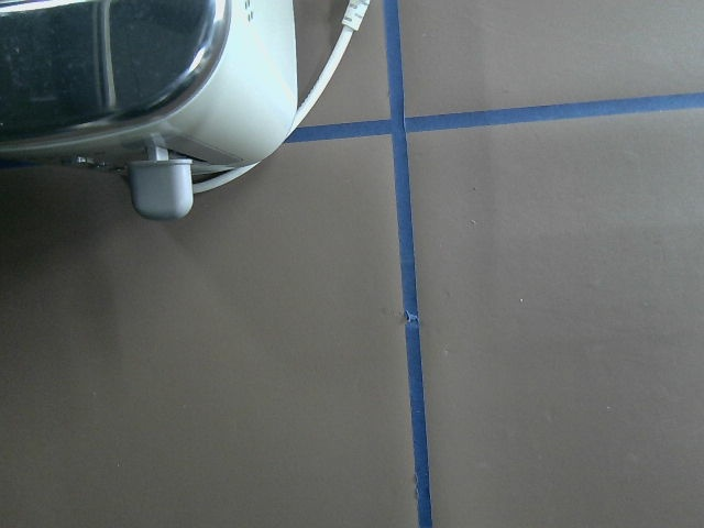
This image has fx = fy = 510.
**Question:** I'm trying to tell which is farther from the camera, point (491, 201) or point (96, 103).
**Answer:** Looks like point (491, 201).

**Question:** what is distance of point (468, 471) to the camera
Use millimeters.
**Answer:** 370 millimeters from the camera.

**Question:** Say the depth of point (133, 276). Use millimeters.
**Answer:** Close to 370 millimeters.

**Question:** For the log: distance between point (96, 103) and point (133, 276) (millimeters)?
**Answer:** Somewhere around 217 millimeters.

**Question:** What's the spatial distance between point (468, 471) and point (342, 102) (millimeters)?
**Answer:** Just about 277 millimeters.

